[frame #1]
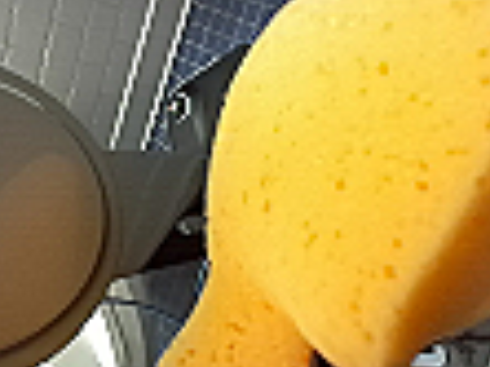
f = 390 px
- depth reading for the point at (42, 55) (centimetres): 109.6
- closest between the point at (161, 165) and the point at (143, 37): point at (161, 165)
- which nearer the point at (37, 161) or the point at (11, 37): point at (37, 161)
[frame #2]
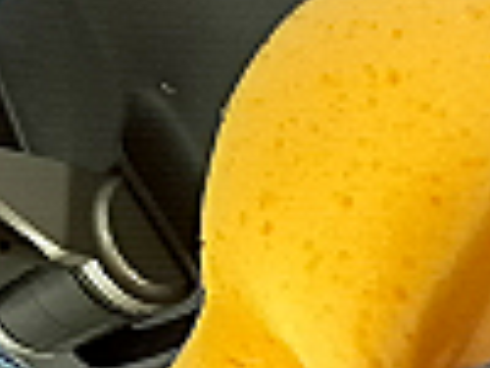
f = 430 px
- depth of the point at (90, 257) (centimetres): 31.7
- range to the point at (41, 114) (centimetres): 48.6
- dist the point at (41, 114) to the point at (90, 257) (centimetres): 23.7
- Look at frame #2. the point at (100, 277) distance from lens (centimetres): 32.0
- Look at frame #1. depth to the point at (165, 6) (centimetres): 118.5
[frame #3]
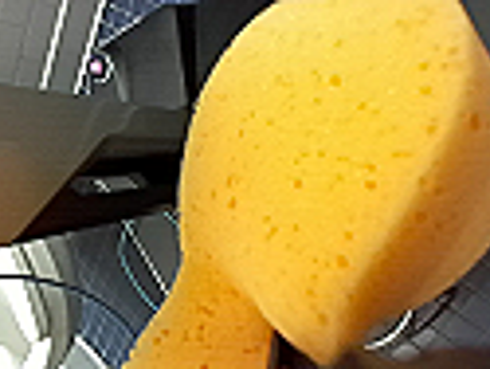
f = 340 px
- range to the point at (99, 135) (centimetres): 19.3
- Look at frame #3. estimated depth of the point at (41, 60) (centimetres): 110.8
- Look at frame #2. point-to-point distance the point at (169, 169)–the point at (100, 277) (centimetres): 9.7
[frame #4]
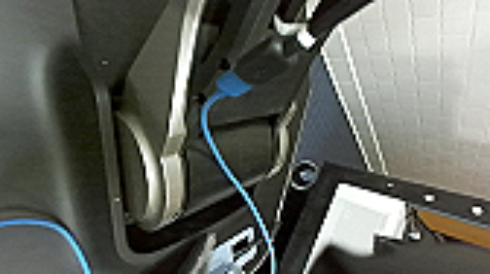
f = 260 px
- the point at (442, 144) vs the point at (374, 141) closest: point at (442, 144)
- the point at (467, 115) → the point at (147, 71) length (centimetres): 132.5
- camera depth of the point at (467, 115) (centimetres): 106.4
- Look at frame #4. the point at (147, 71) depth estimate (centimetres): 19.4
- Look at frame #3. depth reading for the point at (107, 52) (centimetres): 61.9
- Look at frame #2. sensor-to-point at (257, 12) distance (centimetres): 31.3
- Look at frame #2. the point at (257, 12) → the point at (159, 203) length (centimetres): 16.1
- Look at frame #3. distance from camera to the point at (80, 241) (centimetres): 109.6
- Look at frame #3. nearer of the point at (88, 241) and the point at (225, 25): point at (225, 25)
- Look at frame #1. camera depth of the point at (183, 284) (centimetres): 110.4
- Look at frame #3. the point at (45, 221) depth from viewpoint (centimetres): 17.5
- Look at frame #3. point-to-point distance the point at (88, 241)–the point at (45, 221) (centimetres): 99.5
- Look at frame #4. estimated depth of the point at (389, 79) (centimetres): 110.7
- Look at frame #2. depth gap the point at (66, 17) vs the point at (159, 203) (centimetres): 10.3
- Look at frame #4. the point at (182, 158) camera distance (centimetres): 21.1
